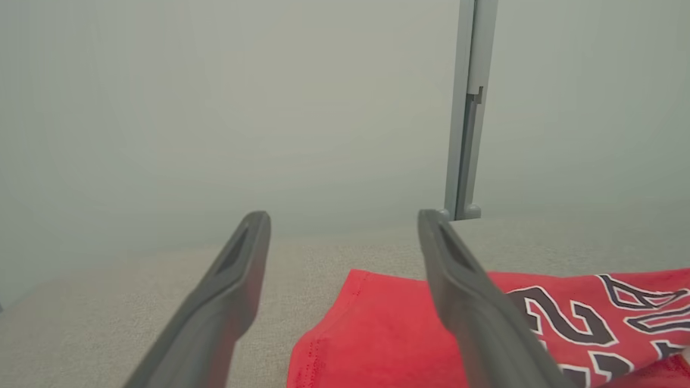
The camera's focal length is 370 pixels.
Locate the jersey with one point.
x=625, y=333
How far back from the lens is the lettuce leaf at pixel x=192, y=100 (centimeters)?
not found
